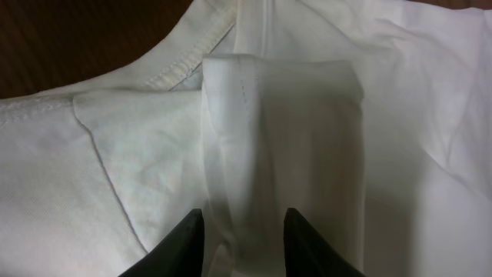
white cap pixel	no white cap in view
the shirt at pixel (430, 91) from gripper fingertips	5.9 inches
